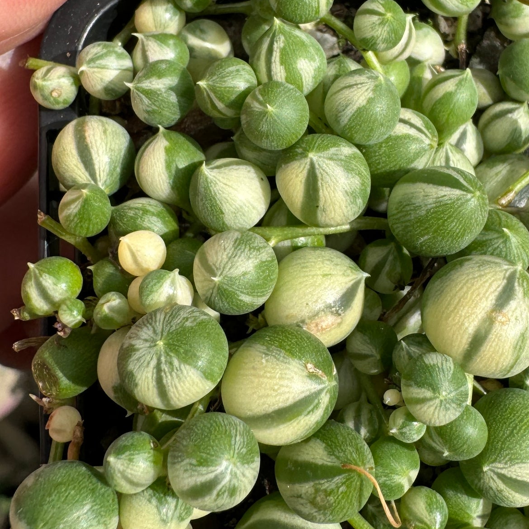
Q: Camera-to-dried stem near (379,493) range, in centimetres? Answer in JSON.
A: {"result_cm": 9.8}
Q: Range to the green stem near (318,231), in centimetres? Answer in JSON.
A: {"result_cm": 10.8}
Q: How far do you reckon the green stem near (318,231) is from the spot at pixel (241,289), in centimetres? Answer in JSON.
A: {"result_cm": 1.2}
Q: Say which is more distant from the camera: the spot at pixel (511,117) or the spot at pixel (203,485). Answer in JSON.
A: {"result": "spot at pixel (511,117)"}
